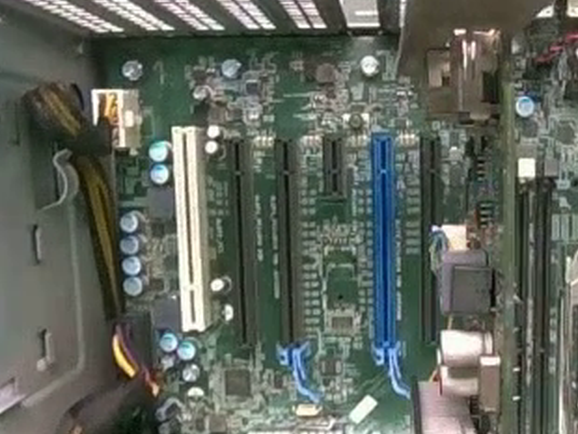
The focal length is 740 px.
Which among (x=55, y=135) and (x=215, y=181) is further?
(x=215, y=181)

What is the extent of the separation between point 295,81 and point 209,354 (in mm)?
126

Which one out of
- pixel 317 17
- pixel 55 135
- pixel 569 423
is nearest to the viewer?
pixel 55 135

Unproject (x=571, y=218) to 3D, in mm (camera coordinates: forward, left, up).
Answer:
(306, -122, 0)

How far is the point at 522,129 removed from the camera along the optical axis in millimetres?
306

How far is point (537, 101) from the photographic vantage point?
12.00 inches

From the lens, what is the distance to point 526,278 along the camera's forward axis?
0.308 metres

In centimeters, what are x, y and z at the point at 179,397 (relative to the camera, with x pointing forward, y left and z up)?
(33.7, 4.8, -8.2)

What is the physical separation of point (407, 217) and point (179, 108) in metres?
0.107

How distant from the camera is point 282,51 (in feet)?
1.054

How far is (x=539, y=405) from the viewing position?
1.015 feet

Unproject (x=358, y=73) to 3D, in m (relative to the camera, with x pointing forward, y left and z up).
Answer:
(0.317, -0.030, 0.061)

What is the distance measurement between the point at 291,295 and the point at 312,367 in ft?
0.114

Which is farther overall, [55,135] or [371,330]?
[371,330]

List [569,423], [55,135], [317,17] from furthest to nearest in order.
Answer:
[569,423] → [317,17] → [55,135]

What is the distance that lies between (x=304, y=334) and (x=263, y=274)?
0.104 feet

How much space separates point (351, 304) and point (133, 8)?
5.73 inches

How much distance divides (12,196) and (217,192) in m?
0.087

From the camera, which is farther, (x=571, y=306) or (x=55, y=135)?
(x=571, y=306)

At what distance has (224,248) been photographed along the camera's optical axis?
12.94 inches

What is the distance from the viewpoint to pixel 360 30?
0.309m

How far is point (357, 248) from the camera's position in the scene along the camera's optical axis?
320 mm

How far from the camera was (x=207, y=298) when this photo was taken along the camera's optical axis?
0.325 meters
